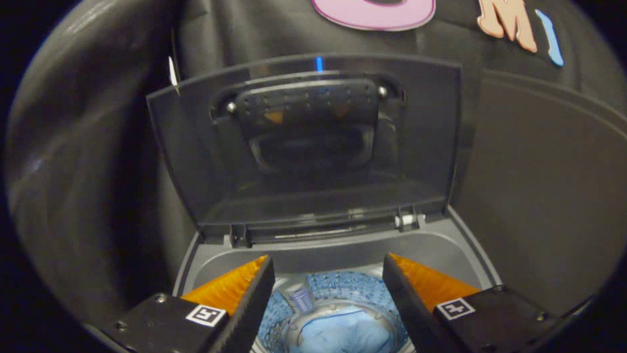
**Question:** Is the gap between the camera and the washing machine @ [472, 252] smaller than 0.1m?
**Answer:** No.

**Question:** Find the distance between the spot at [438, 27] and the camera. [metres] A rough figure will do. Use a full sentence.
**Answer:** The spot at [438, 27] appears at a camera distance of 0.31m.

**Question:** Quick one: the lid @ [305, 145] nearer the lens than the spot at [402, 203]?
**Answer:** Yes.

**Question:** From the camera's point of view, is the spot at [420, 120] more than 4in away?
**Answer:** Yes.

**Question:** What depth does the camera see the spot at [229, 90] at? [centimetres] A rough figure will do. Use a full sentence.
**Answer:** The spot at [229, 90] is at a depth of 18cm.

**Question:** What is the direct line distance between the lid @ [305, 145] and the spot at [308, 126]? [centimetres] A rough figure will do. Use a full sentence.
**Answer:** Taking depth into account, the lid @ [305, 145] and the spot at [308, 126] are 2cm apart.

